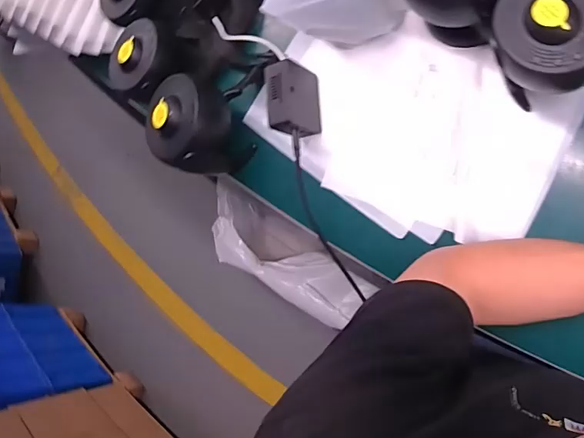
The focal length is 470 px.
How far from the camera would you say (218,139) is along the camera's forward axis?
0.591 m

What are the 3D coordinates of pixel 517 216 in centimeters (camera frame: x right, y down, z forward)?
(22.7, 0.1, 44.2)

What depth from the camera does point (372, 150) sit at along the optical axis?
529 millimetres

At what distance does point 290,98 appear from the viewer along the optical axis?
0.519 meters

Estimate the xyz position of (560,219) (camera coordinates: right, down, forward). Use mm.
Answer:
(268, 6, 421)

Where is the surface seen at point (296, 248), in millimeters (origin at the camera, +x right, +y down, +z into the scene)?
(11, 75, 1245)

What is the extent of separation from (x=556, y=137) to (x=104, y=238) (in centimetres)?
186.2

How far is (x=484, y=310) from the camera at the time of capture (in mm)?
387

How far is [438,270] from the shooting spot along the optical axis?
401 millimetres

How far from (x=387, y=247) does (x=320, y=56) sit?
25.2cm

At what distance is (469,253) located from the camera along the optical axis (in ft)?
1.322

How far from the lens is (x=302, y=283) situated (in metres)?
1.098

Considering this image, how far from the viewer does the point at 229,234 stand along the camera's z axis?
1.181 meters

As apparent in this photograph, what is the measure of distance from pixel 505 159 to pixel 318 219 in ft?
0.746

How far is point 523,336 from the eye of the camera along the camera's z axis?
1.362ft
